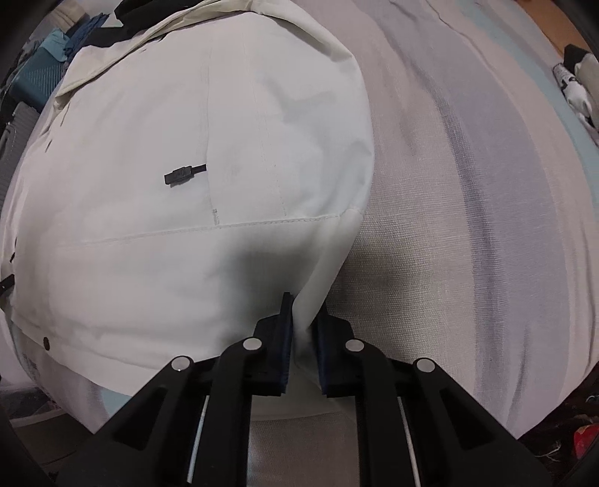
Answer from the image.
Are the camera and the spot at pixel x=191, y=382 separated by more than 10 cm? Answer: no
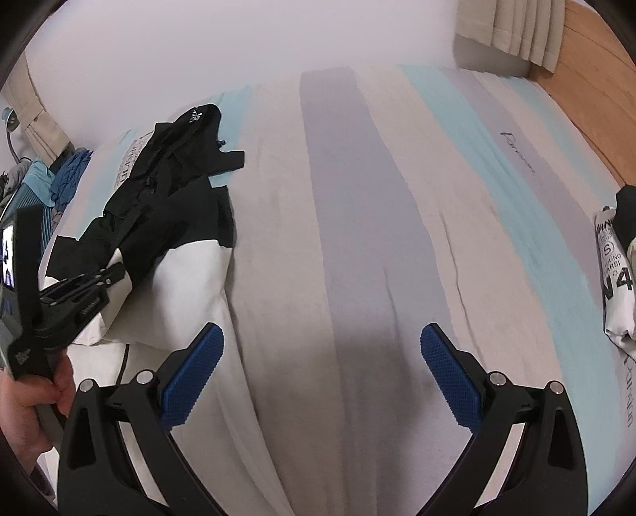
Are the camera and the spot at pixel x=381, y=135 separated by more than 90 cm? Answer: no
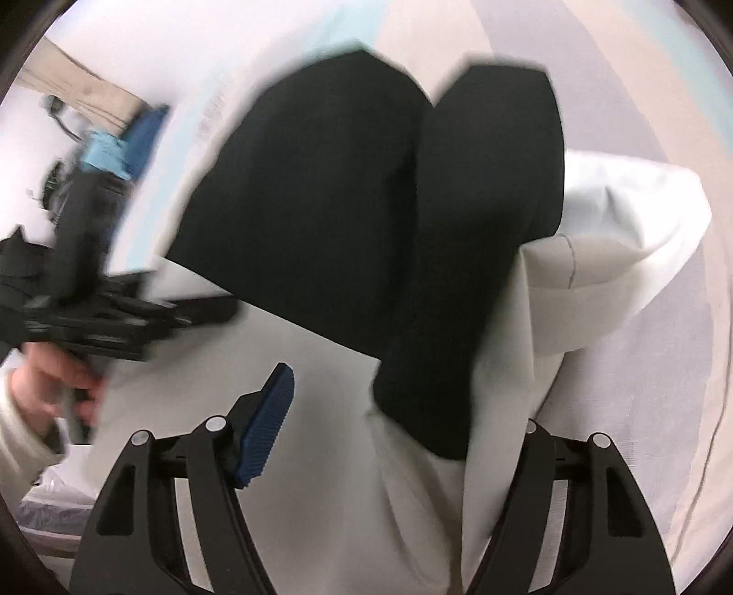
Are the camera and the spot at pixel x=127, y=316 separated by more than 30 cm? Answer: no
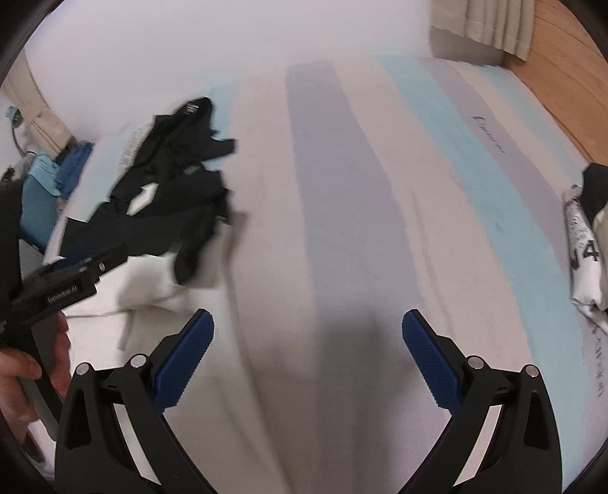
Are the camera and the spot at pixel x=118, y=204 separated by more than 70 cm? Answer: no
